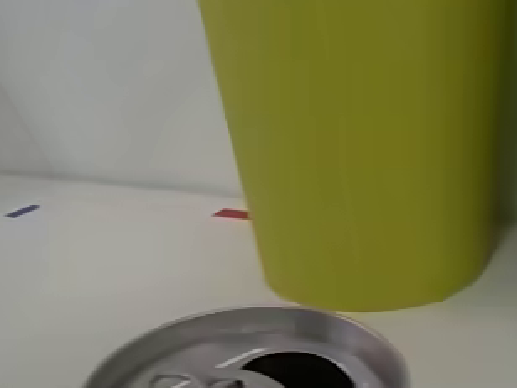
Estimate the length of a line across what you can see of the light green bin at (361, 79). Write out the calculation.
Physical span ≈ 16.0 cm
Edges: (227, 116), (505, 79)
Span in the image = √((505 - 227)² + (116 - 79)²) = 280 px
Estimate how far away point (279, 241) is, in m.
0.412
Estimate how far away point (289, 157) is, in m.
0.373
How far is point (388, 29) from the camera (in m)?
0.322
